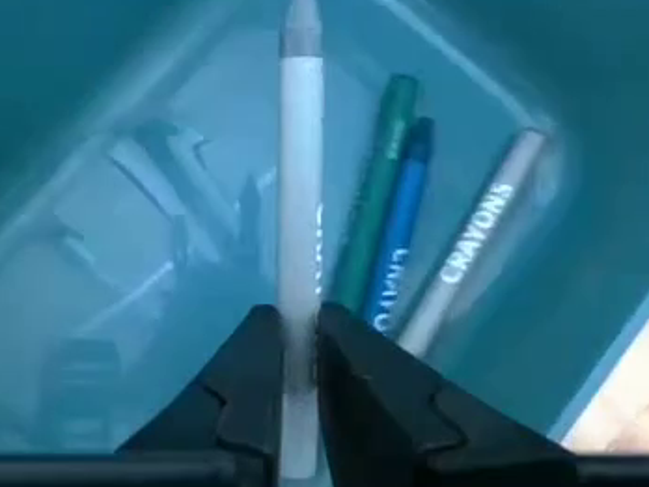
**Give the depth of the pale grey crayon @ column 301, row 129 relative to the camera. Answer in centimetres. Use a full sentence.**
The range from the camera to the pale grey crayon @ column 301, row 129 is 10.0 centimetres.

**Give the depth of the teal bin @ column 10, row 166 relative to the camera. Answer in centimetres. Use a full sentence.**
The range from the camera to the teal bin @ column 10, row 166 is 13.8 centimetres.

**Give the depth of the spot at pixel column 502, row 260 relative to the camera. Answer in centimetres. Use a full sentence.**
The range from the camera to the spot at pixel column 502, row 260 is 17.4 centimetres.

**Give the depth of the spot at pixel column 351, row 256 relative to the camera. Answer in centimetres. Use a full sentence.**
The range from the camera to the spot at pixel column 351, row 256 is 16.4 centimetres.

